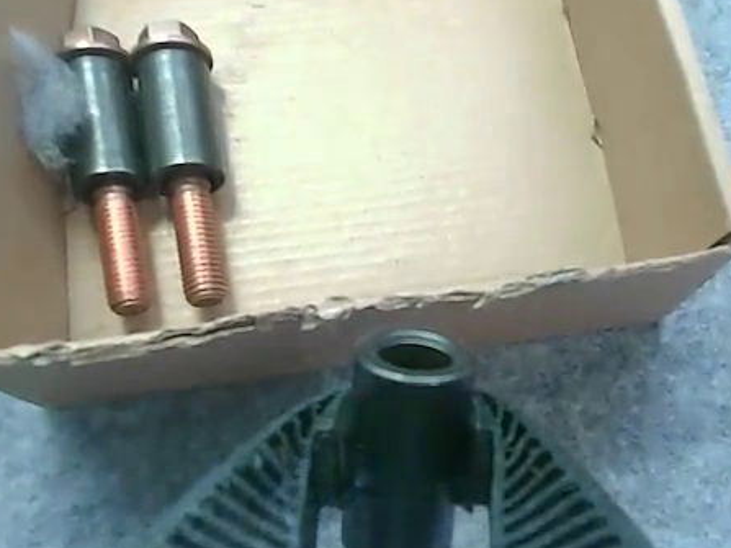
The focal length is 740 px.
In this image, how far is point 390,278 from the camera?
18.4cm

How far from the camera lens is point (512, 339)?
17.1cm

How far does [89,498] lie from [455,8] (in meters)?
0.159

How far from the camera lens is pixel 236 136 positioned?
200mm

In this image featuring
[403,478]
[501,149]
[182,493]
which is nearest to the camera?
[403,478]

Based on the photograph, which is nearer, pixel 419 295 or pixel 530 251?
pixel 419 295

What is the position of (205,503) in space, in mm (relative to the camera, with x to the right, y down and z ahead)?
(-20, 29, 96)

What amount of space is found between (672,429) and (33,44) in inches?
6.63

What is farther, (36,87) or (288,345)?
(36,87)

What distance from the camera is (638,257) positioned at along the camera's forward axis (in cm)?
17.5

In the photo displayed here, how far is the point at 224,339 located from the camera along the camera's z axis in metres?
0.134

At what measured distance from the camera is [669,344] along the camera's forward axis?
0.577 ft

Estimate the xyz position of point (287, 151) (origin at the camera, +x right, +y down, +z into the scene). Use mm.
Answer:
(-21, -32, 198)

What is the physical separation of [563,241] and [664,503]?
0.067m

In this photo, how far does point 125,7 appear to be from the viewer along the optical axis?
217mm

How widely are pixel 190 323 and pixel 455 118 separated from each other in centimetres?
8.7

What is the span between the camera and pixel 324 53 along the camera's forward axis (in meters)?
0.209
